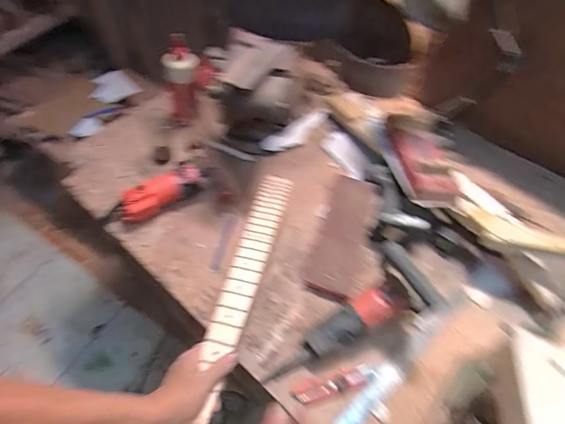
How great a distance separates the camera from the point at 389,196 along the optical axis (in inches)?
33.95

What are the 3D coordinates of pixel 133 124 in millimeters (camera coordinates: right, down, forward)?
(-382, -224, 892)

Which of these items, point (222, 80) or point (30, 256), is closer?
point (222, 80)

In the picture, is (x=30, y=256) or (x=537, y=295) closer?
(x=537, y=295)

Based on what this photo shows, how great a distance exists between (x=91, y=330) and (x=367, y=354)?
1.089 m

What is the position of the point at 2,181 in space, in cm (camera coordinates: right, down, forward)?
(-121.5, -13.5, 147.9)

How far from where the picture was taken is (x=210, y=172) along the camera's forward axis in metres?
0.828

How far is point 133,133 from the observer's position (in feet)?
2.948

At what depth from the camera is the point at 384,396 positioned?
65.8 centimetres

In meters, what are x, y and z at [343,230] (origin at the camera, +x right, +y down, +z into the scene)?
(0.135, 0.040, 0.839)

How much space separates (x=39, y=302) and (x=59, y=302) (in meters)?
0.077

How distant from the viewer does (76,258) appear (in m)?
1.424

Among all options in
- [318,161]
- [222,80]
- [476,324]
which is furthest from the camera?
[318,161]

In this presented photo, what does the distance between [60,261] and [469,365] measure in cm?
143.3

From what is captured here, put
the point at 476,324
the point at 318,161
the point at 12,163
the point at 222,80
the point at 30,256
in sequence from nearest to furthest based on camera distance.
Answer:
the point at 222,80 → the point at 476,324 → the point at 318,161 → the point at 30,256 → the point at 12,163

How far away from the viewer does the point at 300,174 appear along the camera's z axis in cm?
90.4

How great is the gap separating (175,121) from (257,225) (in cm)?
44.0

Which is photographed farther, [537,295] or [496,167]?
[496,167]

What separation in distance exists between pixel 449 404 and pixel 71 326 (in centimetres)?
125.9

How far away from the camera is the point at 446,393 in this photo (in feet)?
2.143

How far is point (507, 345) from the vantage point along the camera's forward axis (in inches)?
16.57

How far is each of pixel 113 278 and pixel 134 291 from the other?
103mm

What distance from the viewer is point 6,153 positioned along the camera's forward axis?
1.531 meters
